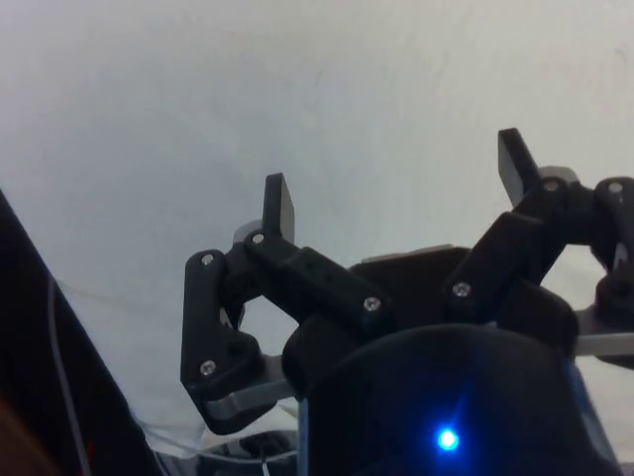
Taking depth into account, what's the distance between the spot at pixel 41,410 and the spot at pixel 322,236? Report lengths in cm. 73.0 centimetres
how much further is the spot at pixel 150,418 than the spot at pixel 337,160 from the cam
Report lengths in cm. 30.0 centimetres
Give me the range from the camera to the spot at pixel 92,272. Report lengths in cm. 63.7 centimetres
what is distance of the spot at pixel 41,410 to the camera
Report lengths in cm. 105.5 centimetres
